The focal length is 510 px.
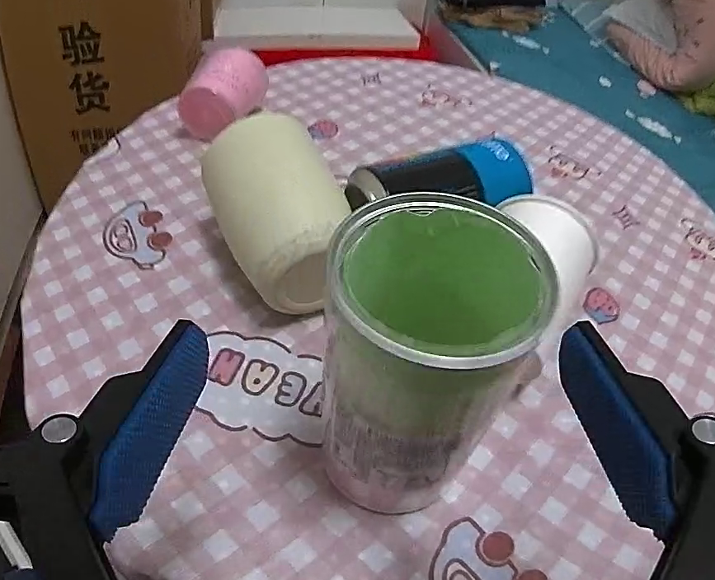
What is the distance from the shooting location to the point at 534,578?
0.191m

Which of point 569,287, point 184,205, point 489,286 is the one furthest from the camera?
point 184,205

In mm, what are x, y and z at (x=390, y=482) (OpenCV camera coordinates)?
(11, 73, 181)

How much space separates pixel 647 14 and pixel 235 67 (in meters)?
1.501

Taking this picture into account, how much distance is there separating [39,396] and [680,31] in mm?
1651

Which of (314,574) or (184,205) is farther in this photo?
(184,205)

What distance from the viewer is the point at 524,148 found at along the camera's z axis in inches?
16.75

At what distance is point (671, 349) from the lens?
0.280m

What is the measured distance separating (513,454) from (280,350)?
131 mm

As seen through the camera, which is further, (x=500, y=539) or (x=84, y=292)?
(x=84, y=292)

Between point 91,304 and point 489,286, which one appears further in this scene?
point 91,304

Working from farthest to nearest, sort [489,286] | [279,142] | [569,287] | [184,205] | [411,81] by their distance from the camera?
[411,81]
[184,205]
[279,142]
[569,287]
[489,286]

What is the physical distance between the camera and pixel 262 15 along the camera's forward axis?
141.2cm

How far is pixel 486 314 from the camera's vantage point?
0.479ft

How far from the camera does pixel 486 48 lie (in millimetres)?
1273

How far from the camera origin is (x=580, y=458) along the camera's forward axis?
23.4cm

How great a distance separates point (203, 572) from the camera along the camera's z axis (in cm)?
18.6

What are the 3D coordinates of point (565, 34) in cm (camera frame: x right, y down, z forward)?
(70.2, -83.5, 143.5)

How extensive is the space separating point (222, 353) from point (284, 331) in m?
0.037

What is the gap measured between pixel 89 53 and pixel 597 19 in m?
1.618

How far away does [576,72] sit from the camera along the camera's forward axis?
122.2 centimetres

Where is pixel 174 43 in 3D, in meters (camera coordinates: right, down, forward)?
(-0.386, -0.488, 0.901)

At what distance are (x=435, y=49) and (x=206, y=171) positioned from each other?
4.891 feet
